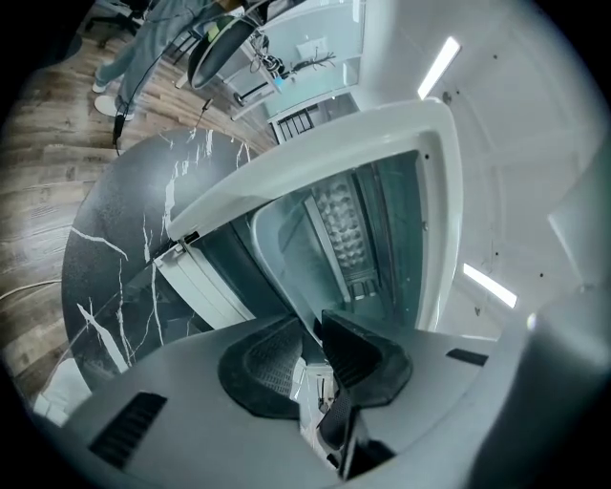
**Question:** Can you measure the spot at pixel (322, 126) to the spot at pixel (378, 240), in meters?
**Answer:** about 0.276 m

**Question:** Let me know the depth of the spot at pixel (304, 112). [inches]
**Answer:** about 108.6 in

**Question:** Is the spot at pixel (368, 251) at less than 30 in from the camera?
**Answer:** yes

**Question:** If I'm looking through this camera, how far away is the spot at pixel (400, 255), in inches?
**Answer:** about 6.2 in

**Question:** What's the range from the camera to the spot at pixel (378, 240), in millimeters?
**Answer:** about 293 mm

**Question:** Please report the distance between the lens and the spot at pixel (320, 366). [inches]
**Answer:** about 9.5 in

